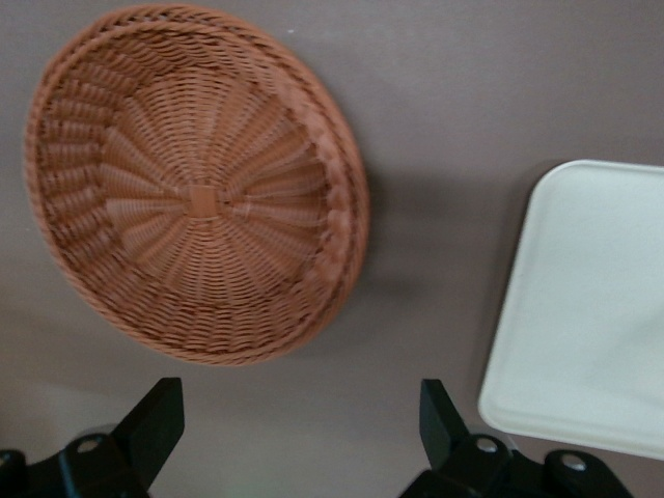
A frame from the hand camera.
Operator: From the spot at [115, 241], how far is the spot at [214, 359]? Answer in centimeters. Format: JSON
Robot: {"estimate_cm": 15.1}
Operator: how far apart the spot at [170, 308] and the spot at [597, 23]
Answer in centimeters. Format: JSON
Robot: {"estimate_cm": 42.4}
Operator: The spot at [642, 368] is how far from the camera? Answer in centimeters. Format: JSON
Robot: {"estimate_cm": 36.1}
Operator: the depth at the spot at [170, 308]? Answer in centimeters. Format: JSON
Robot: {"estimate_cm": 39.6}
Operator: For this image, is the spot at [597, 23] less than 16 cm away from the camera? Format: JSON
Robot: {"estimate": false}
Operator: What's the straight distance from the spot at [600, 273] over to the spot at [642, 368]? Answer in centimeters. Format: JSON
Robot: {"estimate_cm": 10.5}
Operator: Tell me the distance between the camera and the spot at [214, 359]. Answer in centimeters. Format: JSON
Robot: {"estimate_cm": 36.9}
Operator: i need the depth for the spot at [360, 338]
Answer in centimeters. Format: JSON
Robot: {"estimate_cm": 39.9}
